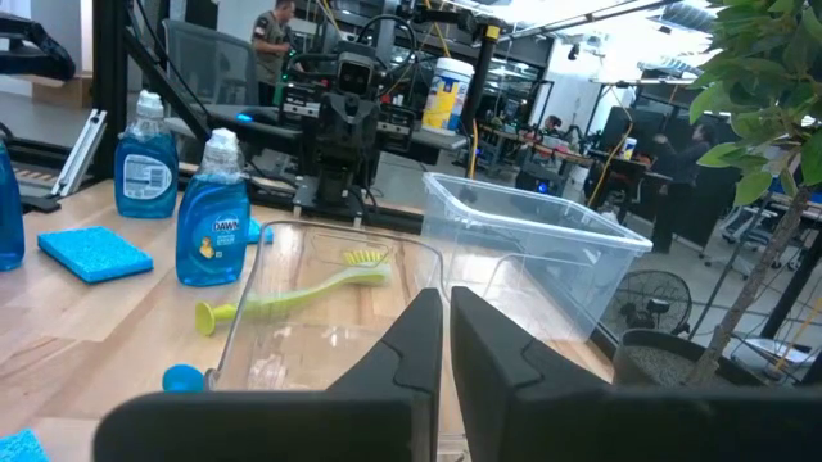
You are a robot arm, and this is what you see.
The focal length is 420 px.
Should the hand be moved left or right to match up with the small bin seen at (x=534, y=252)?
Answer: The small bin seen at (x=534, y=252)? right.
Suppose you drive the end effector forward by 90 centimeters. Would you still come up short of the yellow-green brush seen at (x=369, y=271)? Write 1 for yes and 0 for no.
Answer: 0
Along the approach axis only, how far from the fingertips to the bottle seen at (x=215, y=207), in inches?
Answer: The bottle seen at (x=215, y=207): 12.0 inches.
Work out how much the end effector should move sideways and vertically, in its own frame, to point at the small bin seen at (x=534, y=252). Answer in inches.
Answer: In gripper coordinates, pointing the fingers straight at the small bin seen at (x=534, y=252) calls for a shift of 5.0 inches right and 4.8 inches down.
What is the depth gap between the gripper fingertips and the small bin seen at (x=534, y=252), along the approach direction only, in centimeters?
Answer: Looks like 31.9 centimeters.
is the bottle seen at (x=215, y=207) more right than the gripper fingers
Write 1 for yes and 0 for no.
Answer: 0
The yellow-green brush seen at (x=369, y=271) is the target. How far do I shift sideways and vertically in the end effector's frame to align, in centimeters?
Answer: The gripper should go 6.1 centimeters left and 18.0 centimeters down.
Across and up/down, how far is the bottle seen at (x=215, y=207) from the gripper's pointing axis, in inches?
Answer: In the end effector's frame, pointing the fingers straight at the bottle seen at (x=215, y=207) calls for a shift of 8.1 inches left and 2.6 inches down.
